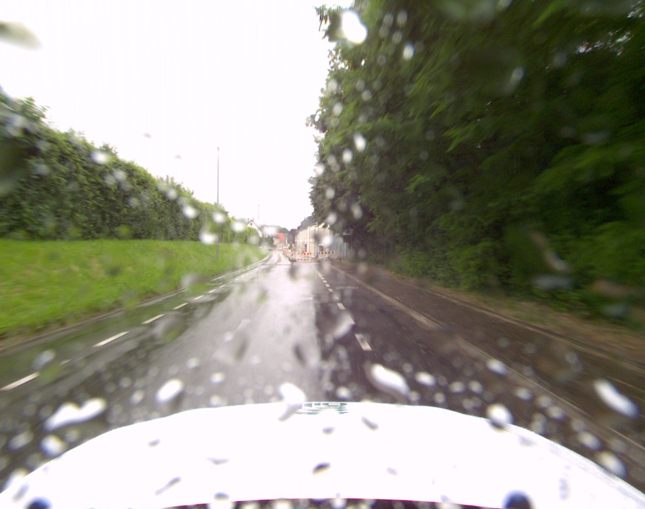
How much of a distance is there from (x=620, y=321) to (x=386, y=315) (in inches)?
162

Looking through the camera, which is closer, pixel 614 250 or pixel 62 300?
pixel 614 250

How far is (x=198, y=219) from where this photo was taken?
118 feet

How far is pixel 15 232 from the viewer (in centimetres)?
1180

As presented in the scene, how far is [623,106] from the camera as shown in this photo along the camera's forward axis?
18.6 feet

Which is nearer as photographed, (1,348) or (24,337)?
(1,348)

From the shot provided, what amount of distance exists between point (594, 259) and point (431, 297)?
5072 millimetres

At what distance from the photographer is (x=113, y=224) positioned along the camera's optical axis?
61.3ft

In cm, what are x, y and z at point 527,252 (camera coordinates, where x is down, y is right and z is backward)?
(-5, 437, -918)

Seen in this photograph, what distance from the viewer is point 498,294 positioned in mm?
10626

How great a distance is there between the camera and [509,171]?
9.51 meters

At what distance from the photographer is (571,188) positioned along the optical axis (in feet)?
23.6

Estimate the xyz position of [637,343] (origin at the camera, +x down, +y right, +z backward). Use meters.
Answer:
(1.17, 4.22, -5.87)

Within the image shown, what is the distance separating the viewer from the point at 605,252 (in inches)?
240

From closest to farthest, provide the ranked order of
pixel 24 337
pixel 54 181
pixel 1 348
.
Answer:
pixel 1 348 < pixel 24 337 < pixel 54 181

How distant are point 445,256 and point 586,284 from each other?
19.7 ft

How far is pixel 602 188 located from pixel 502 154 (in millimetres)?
1723

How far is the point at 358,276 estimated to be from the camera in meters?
19.7

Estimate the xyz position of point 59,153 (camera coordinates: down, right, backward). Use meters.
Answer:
(-3.42, -8.99, -13.93)

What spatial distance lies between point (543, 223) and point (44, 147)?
13823 mm

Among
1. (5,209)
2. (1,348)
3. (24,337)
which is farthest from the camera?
(5,209)

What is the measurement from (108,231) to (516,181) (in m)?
16.1

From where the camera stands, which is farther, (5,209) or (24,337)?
(5,209)
